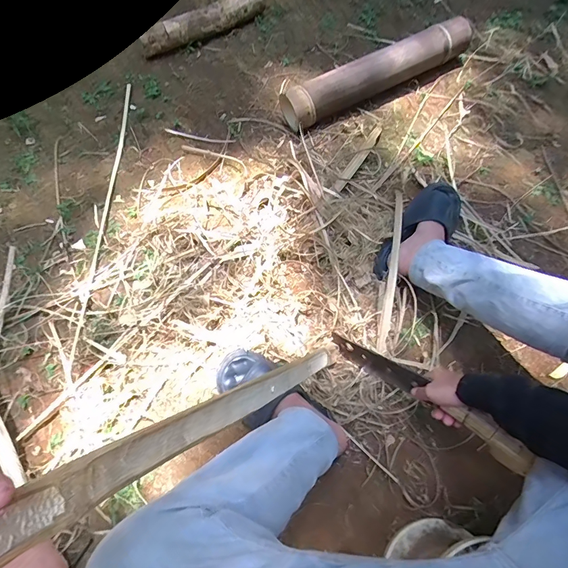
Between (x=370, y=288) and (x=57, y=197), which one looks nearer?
(x=370, y=288)

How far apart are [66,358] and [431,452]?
0.743 meters

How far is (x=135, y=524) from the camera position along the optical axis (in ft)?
1.124

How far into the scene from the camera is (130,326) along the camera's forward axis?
79.3cm

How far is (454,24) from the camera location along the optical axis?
1.110 meters

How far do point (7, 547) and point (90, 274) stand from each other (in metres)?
0.724

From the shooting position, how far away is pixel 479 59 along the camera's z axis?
47.39 inches

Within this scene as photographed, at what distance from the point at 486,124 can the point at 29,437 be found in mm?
1299

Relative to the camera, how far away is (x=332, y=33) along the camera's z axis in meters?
1.238

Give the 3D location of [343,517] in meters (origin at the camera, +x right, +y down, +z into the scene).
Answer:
(0.105, 0.411, 0.667)

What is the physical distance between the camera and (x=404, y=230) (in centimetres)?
80.0

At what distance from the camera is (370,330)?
78.9 cm

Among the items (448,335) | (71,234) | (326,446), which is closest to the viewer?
(326,446)

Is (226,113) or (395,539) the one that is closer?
(395,539)

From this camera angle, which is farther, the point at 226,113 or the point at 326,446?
the point at 226,113

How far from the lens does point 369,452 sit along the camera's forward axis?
70.1 cm

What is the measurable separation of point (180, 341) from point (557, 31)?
59.90 inches

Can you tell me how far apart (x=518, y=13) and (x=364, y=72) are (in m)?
0.756

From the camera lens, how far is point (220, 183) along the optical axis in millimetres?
960

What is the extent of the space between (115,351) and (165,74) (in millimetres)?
884

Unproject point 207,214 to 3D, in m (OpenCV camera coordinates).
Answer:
(-0.182, -0.166, 0.910)

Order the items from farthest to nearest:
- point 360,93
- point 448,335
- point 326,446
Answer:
point 360,93 → point 448,335 → point 326,446

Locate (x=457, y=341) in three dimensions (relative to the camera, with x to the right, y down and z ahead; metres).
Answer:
(0.358, 0.120, 0.786)
